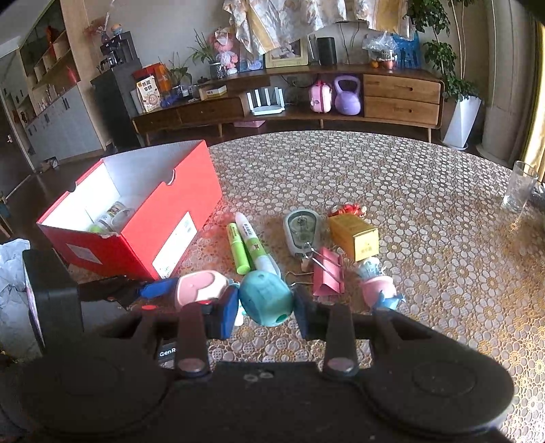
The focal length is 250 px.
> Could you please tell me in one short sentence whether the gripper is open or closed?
The gripper appears to be closed around a round teal object.
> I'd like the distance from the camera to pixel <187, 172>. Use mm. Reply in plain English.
The distance from the camera to pixel <187, 172> comes out to 332 millimeters.
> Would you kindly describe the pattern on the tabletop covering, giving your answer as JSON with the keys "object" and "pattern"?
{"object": "tabletop covering", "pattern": "small, dense speckled pattern"}
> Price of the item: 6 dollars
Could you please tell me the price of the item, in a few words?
6 dollars
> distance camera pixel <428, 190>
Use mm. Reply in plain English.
The estimated depth of pixel <428, 190> from the camera is 357 millimeters.
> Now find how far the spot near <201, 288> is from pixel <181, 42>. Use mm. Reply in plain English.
Measured point to point, pixel <181, 42> and the spot near <201, 288> are 2331 millimeters apart.
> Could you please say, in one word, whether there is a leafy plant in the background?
Yes
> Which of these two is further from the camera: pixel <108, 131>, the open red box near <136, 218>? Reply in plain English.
Depth comparison of pixel <108, 131> and the open red box near <136, 218>: the farther is pixel <108, 131>.
